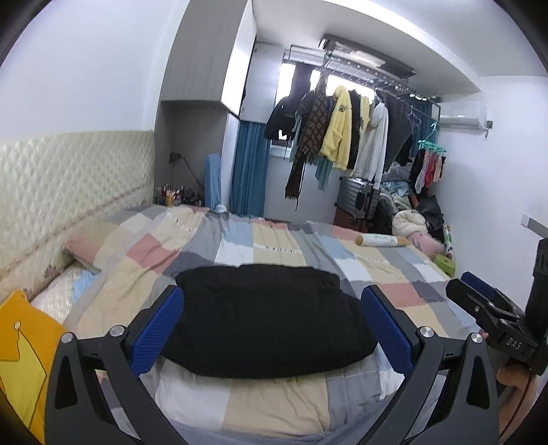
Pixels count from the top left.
Query: Next: pixel x=397, y=202 or pixel x=225, y=229, which is closer to the camera? Answer in JSON.
Result: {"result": "pixel x=225, y=229"}
Query: Now determine: pixel x=254, y=276 or pixel x=266, y=373, which is farther from the camera? Answer in JSON.
Result: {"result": "pixel x=254, y=276"}
Query: How far off is pixel x=111, y=184 from whoever took this picture in centimeters? Answer in JSON.
Result: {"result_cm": 80.5}
